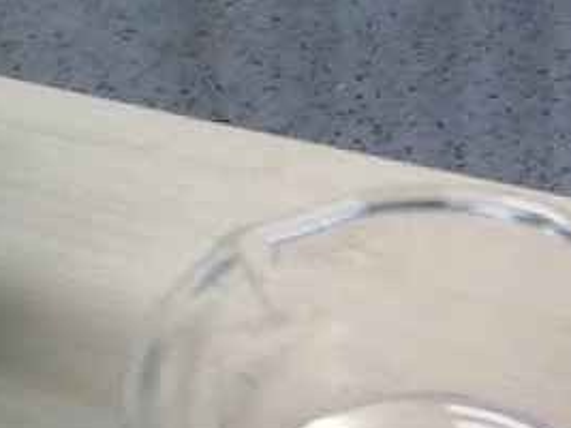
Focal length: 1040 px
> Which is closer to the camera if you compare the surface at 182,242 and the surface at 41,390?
surface at 41,390
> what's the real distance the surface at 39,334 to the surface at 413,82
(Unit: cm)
13
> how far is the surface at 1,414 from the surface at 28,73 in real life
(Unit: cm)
15
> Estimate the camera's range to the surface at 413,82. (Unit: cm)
28
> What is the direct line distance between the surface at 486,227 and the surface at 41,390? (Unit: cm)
9
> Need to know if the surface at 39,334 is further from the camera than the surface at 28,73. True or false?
False
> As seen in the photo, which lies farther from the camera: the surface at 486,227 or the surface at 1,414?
surface at 1,414
